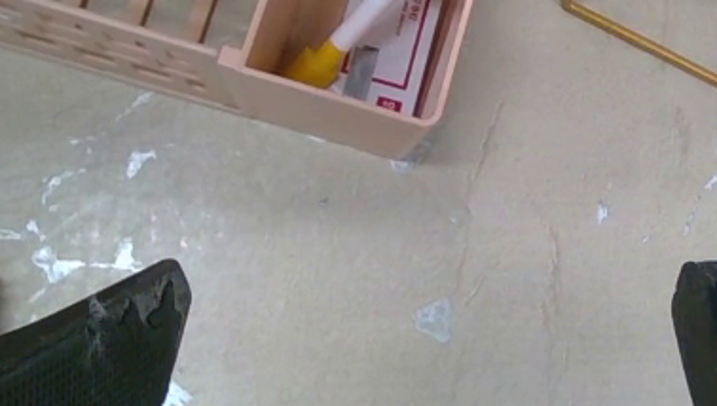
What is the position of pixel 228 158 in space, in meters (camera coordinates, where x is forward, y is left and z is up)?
(0.338, 0.050, 0.018)

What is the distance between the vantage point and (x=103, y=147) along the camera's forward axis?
336 mm

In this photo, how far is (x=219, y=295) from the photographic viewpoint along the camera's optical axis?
334 mm

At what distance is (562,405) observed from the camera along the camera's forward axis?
33.6 centimetres

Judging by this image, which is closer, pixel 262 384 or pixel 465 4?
pixel 465 4

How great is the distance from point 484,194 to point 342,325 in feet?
0.258

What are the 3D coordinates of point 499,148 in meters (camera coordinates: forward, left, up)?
(0.343, -0.061, 0.023)

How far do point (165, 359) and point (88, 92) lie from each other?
21.5 centimetres

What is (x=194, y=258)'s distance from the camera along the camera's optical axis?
335mm

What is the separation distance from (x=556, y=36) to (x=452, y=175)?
7.8 centimetres

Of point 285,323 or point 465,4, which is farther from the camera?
point 285,323

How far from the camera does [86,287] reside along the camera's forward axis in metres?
0.332

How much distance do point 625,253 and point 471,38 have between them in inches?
4.49

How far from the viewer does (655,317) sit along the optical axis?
0.341 meters

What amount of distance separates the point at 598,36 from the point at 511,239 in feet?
0.326

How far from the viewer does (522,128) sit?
34.4 centimetres

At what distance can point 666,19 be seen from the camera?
1.152 feet

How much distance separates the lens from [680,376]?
1.112ft

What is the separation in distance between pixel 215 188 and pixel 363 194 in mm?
58

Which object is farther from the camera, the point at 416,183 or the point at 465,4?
the point at 416,183

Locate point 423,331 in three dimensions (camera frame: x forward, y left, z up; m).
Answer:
(0.336, -0.028, -0.052)
